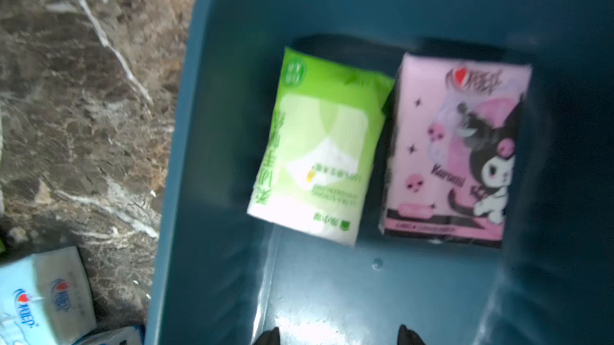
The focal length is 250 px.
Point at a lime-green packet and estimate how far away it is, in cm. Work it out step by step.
Location: (322, 145)
Endpoints: (269, 134), (373, 159)
Apparent size = √((373 − 269)² + (159 − 134)²) = 107 px
Actual size ≈ 4.7 cm
Depth = focal length × actual size / apparent size = 250 × 4.7 / 107 = 11.0 cm
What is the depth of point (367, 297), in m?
0.145
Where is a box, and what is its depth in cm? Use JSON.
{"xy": [330, 300], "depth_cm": 14.7}
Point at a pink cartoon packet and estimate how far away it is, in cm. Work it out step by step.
Location: (454, 148)
Endpoints: (393, 135), (514, 151)
Apparent size = √((514 − 393)² + (151 − 135)²) = 122 px
Actual size ≈ 5.0 cm
Depth = focal length × actual size / apparent size = 250 × 5.0 / 122 = 10.2 cm
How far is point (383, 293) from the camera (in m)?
0.144
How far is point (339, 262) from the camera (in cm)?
14.4
